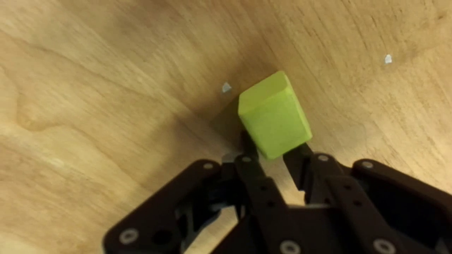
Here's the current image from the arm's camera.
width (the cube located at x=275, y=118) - 3.0 cm.
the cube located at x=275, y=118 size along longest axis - 4.2 cm.
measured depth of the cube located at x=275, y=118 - 13.1 cm.
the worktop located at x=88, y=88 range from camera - 14.6 cm.
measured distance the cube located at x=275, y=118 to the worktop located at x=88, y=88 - 10.5 cm.
